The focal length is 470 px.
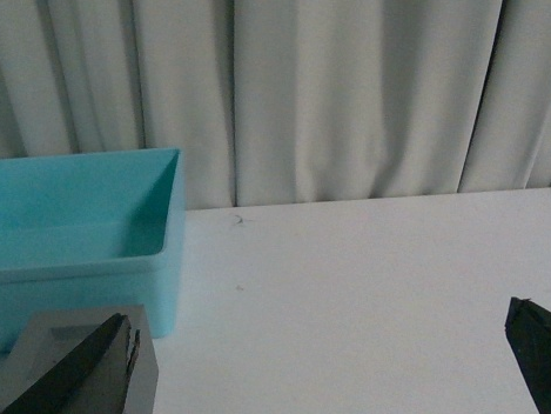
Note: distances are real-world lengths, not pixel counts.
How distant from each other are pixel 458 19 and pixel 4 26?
50.2 cm

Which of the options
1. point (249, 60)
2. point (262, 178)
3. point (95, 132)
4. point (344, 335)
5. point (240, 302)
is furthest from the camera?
point (262, 178)

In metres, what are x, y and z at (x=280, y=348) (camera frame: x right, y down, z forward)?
(0.004, 0.132, 0.436)

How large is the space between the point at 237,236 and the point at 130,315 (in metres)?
0.257

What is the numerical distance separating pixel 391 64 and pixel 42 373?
0.500m

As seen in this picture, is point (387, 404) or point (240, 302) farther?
point (240, 302)

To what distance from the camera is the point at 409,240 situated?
23.05 inches

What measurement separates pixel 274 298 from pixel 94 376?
1.392 feet

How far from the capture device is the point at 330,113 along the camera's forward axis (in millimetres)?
607

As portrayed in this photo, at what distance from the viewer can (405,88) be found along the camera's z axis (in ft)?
1.947

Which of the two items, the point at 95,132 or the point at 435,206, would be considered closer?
the point at 95,132

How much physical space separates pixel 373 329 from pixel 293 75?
29.8 cm

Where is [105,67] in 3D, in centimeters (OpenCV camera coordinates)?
(-19.6, -16.0, 53.1)

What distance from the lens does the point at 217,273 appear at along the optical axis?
1.751ft

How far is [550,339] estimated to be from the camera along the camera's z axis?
87mm

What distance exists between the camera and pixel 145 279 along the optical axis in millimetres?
400

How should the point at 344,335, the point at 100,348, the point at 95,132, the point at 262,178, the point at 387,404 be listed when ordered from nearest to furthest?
the point at 100,348
the point at 387,404
the point at 344,335
the point at 95,132
the point at 262,178

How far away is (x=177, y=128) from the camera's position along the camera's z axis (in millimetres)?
590

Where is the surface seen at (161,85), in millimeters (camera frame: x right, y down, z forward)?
(-135, -144, 553)

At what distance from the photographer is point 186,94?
56.8 centimetres

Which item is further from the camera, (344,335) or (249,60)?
(249,60)

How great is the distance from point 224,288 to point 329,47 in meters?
0.307

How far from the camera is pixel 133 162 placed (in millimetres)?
588
